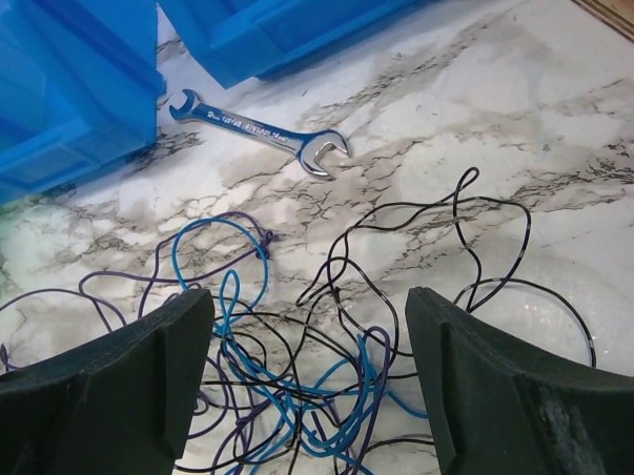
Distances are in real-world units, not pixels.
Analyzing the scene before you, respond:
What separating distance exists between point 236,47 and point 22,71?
0.251 metres

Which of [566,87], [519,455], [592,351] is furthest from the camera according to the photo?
[566,87]

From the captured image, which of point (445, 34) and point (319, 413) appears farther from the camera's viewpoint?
point (445, 34)

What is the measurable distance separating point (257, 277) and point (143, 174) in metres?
0.131

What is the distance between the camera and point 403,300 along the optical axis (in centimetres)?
20.6

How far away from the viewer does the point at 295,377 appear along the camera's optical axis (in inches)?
8.51

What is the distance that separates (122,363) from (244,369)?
152 millimetres

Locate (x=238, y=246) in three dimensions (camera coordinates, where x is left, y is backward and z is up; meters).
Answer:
(0.048, -0.254, -0.006)

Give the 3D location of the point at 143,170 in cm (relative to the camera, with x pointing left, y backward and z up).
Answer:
(12.8, -30.6, 4.9)

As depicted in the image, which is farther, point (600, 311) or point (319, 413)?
point (319, 413)

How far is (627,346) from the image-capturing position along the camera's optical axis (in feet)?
0.540

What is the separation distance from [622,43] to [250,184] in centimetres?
21.0

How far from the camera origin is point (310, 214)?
240 millimetres

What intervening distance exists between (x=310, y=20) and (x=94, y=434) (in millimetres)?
220

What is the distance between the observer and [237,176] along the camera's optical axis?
26.9 cm

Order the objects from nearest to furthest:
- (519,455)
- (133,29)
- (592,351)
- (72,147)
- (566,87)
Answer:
(519,455) < (592,351) < (566,87) < (72,147) < (133,29)

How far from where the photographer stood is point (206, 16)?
23.4 centimetres

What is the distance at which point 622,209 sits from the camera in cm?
17.8

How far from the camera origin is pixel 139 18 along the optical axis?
0.323 metres

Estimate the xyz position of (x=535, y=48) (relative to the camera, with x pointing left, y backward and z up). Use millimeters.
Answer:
(-114, -213, 99)

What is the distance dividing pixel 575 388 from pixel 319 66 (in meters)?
0.251

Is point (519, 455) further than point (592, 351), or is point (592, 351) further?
point (592, 351)

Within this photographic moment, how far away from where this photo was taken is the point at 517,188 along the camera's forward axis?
0.650 ft
